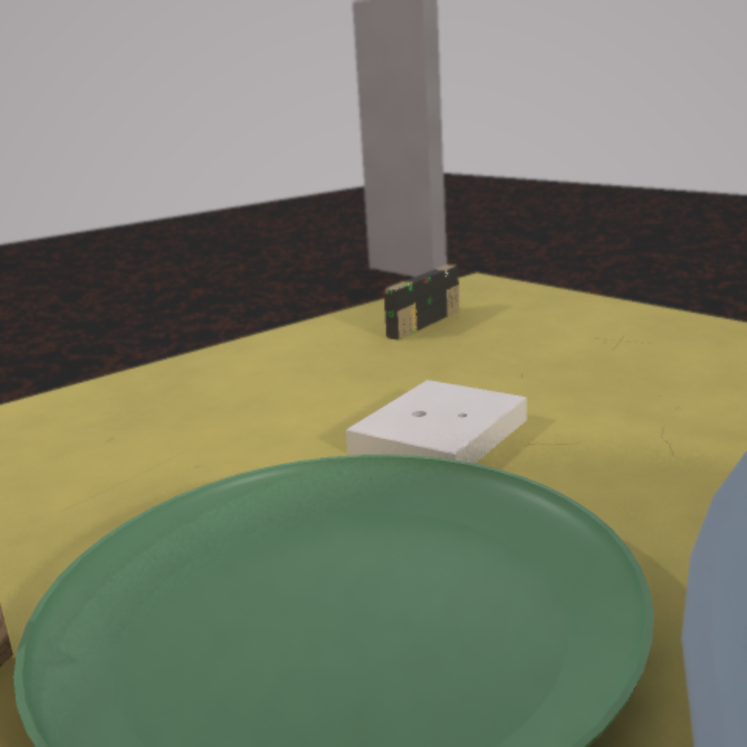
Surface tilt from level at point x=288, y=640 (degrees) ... 0°
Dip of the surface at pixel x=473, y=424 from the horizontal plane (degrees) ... 0°
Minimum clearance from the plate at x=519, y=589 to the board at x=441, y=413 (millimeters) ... 12 mm
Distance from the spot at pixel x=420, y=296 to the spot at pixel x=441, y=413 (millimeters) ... 152 mm
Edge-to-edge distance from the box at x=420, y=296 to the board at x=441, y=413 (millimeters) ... 93 mm
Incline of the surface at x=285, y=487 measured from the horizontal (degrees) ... 31°
